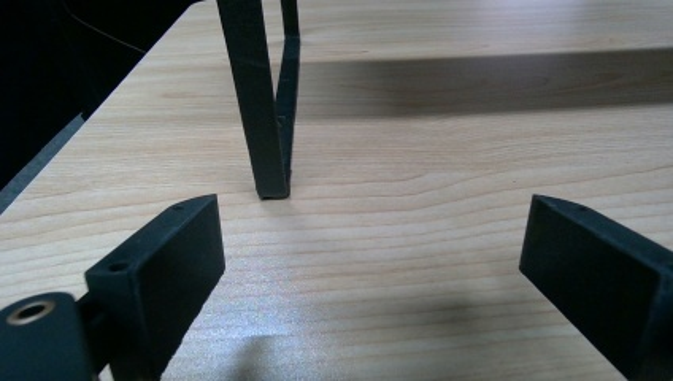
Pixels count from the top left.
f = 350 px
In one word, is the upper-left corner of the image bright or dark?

Dark

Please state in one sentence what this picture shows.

The picture shows two dark gripper fingers above a light wood-grain surface, with a black metal frame standing on it and a shadow band behind.

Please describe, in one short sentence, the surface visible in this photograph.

The surface is a light-coloured tabletop with a wood-grain pattern.

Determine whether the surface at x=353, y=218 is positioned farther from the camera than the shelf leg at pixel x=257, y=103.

Yes.

